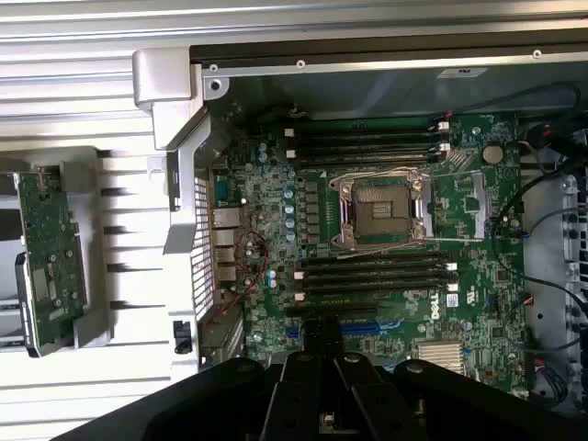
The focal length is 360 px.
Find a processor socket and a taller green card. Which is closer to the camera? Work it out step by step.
Processor socket: at (380, 209), depth ≈ 35.7 cm
Taller green card: at (50, 249), depth ≈ 31.8 cm
Comparison: 31.8 < 35.7
Closer: taller green card
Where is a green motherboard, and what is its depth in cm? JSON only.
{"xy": [265, 197], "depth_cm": 35.8}
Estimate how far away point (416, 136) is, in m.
0.353
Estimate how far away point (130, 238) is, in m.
0.375
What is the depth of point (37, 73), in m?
0.370
